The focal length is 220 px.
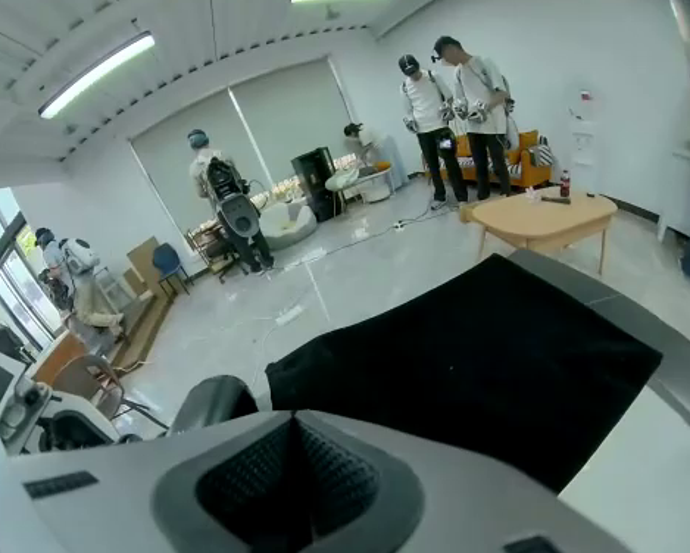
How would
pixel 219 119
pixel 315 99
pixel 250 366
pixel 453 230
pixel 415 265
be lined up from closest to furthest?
pixel 250 366
pixel 415 265
pixel 453 230
pixel 219 119
pixel 315 99

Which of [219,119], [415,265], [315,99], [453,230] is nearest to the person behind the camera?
[415,265]

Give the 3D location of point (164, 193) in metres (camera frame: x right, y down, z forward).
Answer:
(-2.790, -1.437, 2.707)

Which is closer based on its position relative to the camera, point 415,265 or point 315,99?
point 415,265

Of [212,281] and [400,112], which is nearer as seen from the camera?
[212,281]

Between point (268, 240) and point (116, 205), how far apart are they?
2629 millimetres

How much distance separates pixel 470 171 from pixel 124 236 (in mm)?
5281

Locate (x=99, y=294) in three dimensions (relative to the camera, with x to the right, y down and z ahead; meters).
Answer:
(-3.457, 0.162, 1.947)

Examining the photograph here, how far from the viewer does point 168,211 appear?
2817 mm

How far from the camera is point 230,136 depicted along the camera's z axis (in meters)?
2.927

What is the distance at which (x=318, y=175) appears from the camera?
10.825 feet

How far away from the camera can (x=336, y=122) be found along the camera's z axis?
356.8 centimetres

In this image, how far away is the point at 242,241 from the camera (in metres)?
2.184

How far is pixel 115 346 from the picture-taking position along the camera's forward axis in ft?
5.298

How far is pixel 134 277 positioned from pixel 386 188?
4480 millimetres

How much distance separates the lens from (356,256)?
2.194m

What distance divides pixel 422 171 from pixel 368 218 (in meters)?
2.172

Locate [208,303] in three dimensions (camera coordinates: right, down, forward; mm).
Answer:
(-1627, 305, 2292)

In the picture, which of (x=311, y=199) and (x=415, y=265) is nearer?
(x=415, y=265)

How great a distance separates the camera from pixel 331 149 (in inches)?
146.50

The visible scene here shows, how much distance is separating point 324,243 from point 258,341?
157.3 centimetres

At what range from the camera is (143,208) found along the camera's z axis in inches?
100.88

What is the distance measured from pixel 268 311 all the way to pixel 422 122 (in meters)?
2.557
